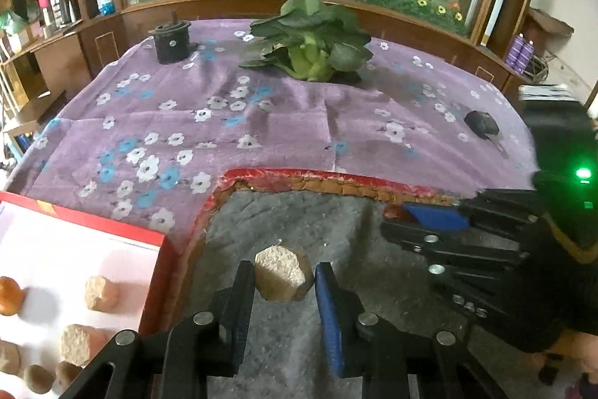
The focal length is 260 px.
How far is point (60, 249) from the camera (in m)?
0.16
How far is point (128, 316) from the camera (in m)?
0.14
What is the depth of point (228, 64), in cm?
34.4
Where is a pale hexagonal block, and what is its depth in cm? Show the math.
Position in the image: (282, 277)
Edges: (281, 245), (286, 302)
Apparent size = sqrt((286 - 281)^2 + (302 - 245)^2) = 57 px
Physical size: about 2.7 cm
Depth = focal length * physical size / apparent size = 260 * 2.7 / 57 = 12.3 cm
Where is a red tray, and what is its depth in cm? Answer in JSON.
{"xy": [159, 270], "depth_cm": 14.5}
